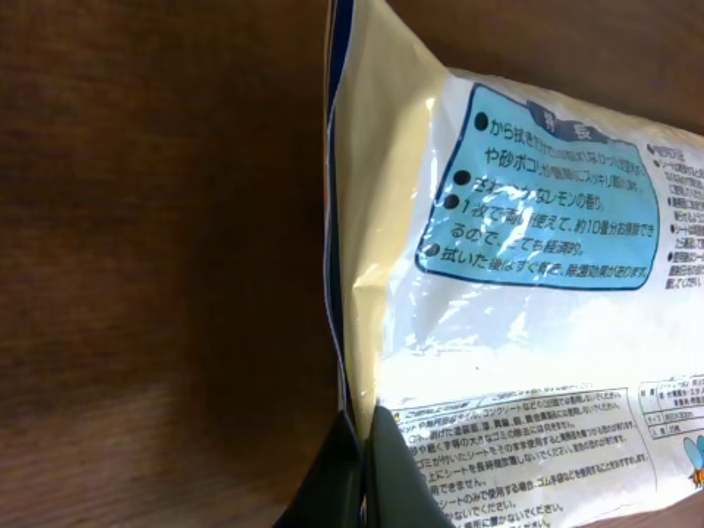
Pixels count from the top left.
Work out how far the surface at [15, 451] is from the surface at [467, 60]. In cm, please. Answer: Approximately 13.4 centimetres
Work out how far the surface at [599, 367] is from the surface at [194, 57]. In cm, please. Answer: Approximately 12.7 centimetres
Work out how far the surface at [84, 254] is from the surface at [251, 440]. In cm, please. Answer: Approximately 5.5 centimetres
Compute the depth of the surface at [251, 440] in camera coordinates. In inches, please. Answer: Approximately 4.4 inches
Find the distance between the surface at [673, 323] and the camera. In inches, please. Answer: Approximately 5.4 inches
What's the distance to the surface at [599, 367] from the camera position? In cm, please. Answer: Approximately 13.0 centimetres
